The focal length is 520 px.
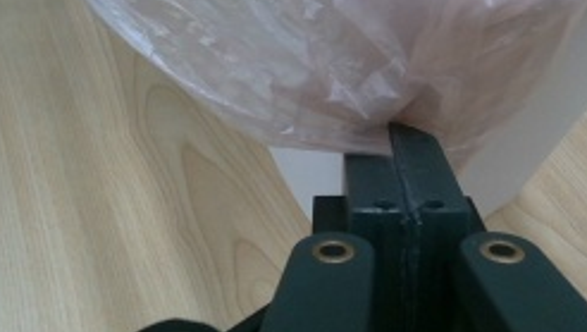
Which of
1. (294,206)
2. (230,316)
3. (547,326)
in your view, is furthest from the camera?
(294,206)

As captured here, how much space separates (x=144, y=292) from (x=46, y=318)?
0.123 feet

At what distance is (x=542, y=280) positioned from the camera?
0.064m

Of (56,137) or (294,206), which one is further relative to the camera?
(56,137)

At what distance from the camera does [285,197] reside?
23.7cm

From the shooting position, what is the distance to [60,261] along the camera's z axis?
0.226 metres

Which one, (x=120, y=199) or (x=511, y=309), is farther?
(x=120, y=199)

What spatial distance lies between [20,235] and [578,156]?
0.258 metres

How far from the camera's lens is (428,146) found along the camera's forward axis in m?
0.096

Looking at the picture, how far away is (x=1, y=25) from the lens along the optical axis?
29.9 cm

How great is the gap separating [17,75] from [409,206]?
26.1 cm

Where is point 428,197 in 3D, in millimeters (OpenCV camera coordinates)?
(22, 5, 82)

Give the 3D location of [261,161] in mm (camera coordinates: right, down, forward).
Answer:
(-15, -3, 247)

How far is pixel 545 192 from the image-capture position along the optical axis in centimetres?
23.3

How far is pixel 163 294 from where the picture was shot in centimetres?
21.6

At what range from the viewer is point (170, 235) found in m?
0.230

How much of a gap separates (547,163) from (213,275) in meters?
0.163

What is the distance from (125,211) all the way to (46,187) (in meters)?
0.040

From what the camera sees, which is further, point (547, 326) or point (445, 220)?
point (445, 220)

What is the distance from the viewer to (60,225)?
23.4cm

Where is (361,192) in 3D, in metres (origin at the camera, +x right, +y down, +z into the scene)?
(0.012, 0.004, 0.087)

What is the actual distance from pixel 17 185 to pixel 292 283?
217 millimetres

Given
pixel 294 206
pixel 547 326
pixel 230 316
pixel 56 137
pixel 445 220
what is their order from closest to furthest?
1. pixel 547 326
2. pixel 445 220
3. pixel 230 316
4. pixel 294 206
5. pixel 56 137
